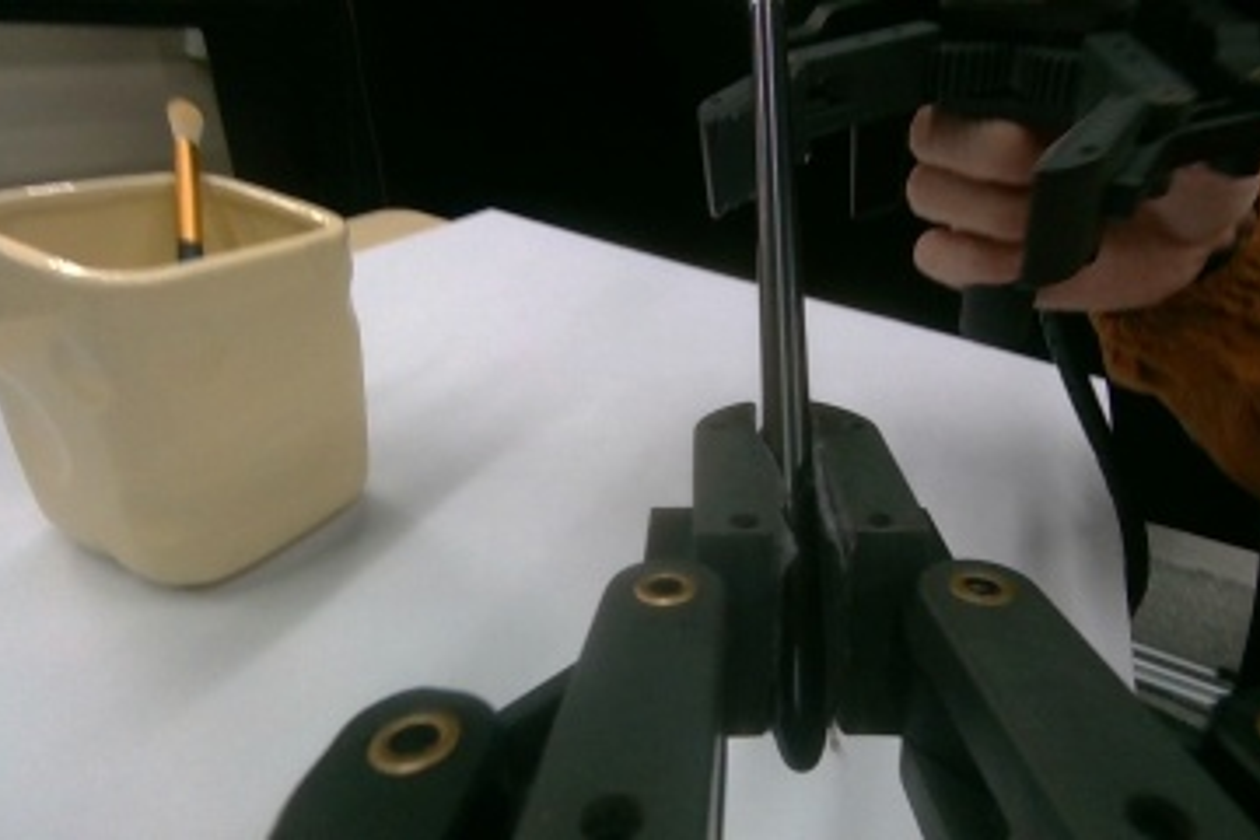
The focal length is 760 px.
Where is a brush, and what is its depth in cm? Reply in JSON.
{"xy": [183, 117], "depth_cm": 25.6}
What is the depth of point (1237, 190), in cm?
23.8
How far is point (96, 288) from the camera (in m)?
0.186
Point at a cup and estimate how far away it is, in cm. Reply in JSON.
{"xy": [173, 369], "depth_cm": 20.3}
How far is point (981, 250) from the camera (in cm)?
24.1
